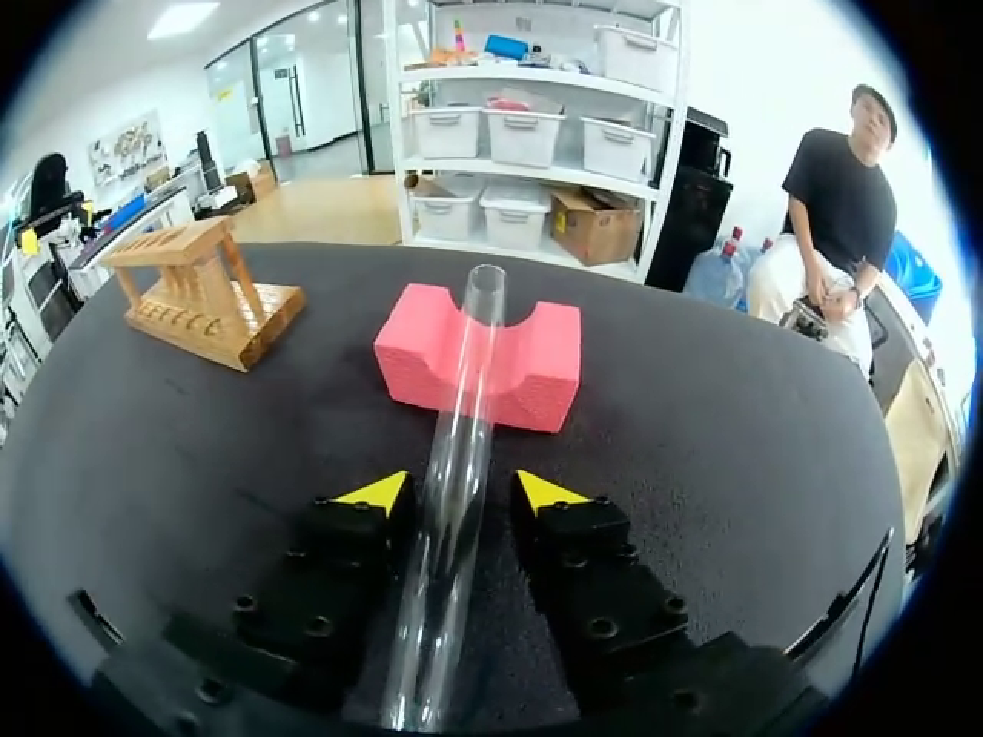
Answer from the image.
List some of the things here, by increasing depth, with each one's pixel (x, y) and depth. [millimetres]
1. clear glass test tube: [421, 559]; 88 mm
2. pink foam block: [535, 372]; 115 mm
3. white plastic storage bin: [612, 149]; 983 mm
4. white plastic storage bin: [518, 137]; 1005 mm
5. large plastic water bottle: [716, 275]; 1057 mm
6. white plastic storage bin: [444, 132]; 1077 mm
7. white metal shelf: [562, 171]; 1089 mm
8. cardboard box: [595, 231]; 1224 mm
9. white plastic storage bin: [516, 212]; 1284 mm
10. white plastic storage bin: [455, 215]; 1386 mm
11. white metal shelf: [547, 251]; 1418 mm
12. cardboard box: [249, 189]; 2720 mm

